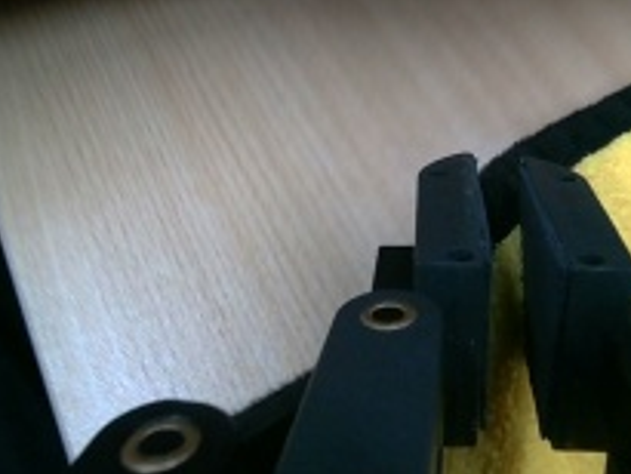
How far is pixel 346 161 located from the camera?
14.5 centimetres

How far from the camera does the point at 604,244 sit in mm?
75

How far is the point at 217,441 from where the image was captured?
0.06 metres

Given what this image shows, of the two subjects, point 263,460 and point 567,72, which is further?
point 567,72

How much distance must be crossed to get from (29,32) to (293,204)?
0.269 ft

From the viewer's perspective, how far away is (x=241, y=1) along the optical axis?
16.9cm

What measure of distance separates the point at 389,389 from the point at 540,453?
0.149 ft

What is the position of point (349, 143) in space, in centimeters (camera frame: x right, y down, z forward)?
(0.8, -2.1, 14.7)

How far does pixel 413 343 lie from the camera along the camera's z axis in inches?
2.61

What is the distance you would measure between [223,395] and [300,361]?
0.01 meters

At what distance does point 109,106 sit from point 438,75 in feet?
0.24

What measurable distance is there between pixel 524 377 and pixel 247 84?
95 mm

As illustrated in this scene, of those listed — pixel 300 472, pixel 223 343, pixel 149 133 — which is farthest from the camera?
pixel 149 133

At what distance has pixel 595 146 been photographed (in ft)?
0.45

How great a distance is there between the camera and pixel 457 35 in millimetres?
157

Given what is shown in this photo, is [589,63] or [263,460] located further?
[589,63]

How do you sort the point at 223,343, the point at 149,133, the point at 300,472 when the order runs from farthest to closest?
the point at 149,133, the point at 223,343, the point at 300,472

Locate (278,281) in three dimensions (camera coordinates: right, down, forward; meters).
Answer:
(-0.006, 0.008, 0.134)

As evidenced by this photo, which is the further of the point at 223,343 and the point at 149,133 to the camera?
the point at 149,133

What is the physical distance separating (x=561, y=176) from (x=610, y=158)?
4.9 centimetres

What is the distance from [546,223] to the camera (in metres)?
0.08

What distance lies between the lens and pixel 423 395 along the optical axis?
59 millimetres

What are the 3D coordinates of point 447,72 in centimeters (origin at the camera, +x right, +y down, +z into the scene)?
(3.1, -3.9, 15.3)
